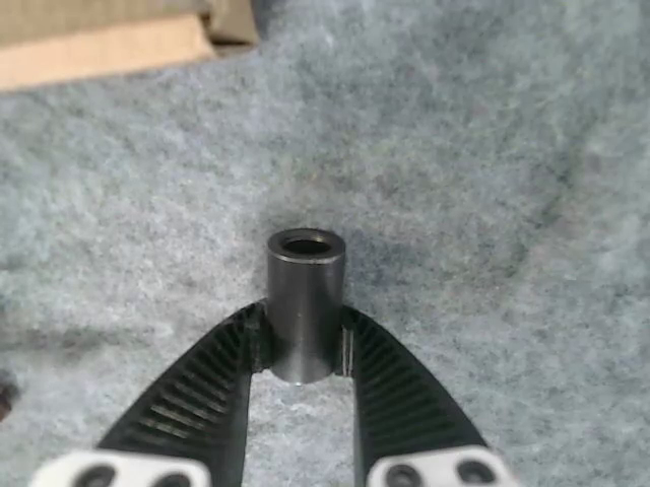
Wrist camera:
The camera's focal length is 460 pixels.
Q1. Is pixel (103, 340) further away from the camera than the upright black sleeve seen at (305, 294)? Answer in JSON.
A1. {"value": true}

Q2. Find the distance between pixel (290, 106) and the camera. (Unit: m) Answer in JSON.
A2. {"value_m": 0.11}

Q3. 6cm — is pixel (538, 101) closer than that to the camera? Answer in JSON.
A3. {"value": false}

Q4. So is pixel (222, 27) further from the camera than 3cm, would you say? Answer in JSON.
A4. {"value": true}

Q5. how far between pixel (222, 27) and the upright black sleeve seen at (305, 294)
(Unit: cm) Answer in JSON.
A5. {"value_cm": 6}

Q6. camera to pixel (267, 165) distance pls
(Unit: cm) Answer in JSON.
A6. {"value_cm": 11}

